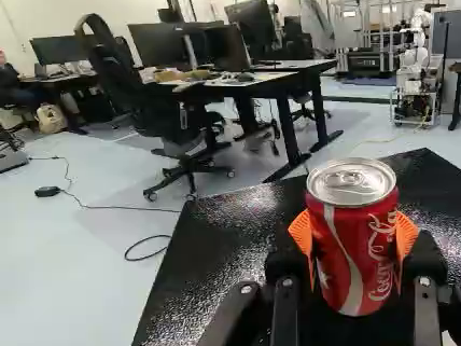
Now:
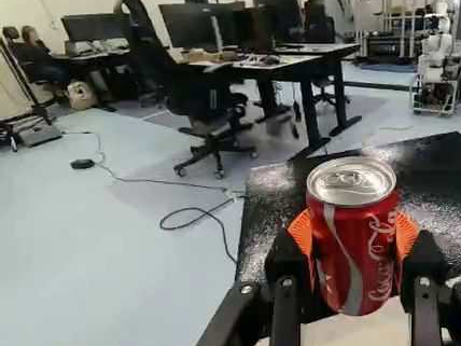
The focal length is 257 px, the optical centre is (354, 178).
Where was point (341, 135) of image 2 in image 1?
[322, 150]
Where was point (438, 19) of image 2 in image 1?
[413, 34]
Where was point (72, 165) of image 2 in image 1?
[36, 193]
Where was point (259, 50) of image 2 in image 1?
[233, 67]
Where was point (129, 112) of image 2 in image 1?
[101, 135]
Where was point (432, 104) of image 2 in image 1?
[412, 115]
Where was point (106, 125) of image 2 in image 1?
[75, 149]
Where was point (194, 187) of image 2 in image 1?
[165, 212]
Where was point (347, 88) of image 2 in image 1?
[327, 103]
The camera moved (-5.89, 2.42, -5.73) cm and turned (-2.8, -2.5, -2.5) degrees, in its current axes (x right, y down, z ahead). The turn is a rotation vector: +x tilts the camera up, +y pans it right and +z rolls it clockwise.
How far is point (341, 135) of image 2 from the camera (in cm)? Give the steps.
Match in image 1: (322, 150)
Lens distortion: small
Without the rotation = (322, 150) rotated by (2.8, 2.5, 2.5) degrees = (335, 136)
Shift in x = 335 - 341 = -6 px, too small to triangulate
Depth ≈ 261.5 cm
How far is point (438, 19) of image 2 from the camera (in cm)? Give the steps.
Match in image 1: (413, 34)
Lens distortion: small
Without the rotation = (413, 34) rotated by (2.8, 2.5, 2.5) degrees = (434, 18)
Shift in x = 434 - 438 = -4 px, too small to triangulate
Depth ≈ 242.0 cm
